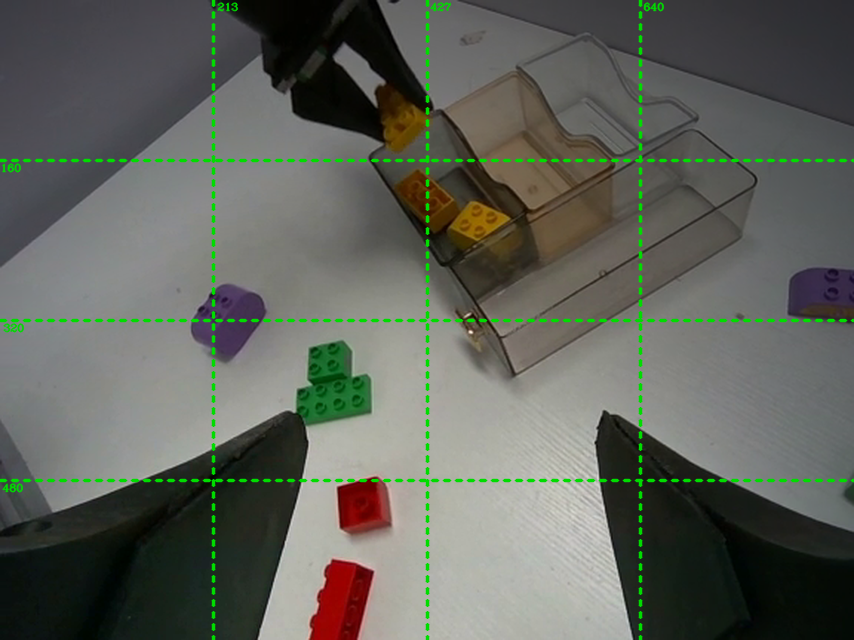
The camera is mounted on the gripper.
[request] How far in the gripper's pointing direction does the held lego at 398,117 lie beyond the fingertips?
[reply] 0.319 meters
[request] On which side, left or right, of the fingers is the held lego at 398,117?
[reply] left
